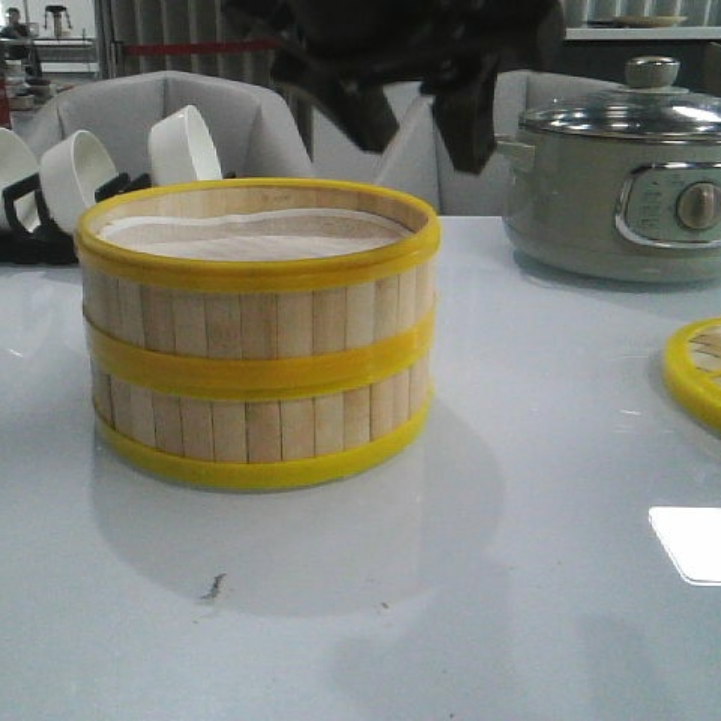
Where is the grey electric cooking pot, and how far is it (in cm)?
(651, 181), 62.8 cm
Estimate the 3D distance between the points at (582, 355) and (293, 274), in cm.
30.4
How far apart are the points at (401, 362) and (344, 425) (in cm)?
5.1
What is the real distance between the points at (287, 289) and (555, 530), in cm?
18.1
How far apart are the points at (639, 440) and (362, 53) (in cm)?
29.6
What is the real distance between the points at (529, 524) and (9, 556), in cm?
25.9
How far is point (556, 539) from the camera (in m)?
0.368
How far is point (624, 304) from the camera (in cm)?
67.3
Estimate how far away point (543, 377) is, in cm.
53.3
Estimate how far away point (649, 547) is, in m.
0.360
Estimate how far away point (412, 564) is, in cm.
35.3
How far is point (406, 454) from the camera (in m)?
0.438
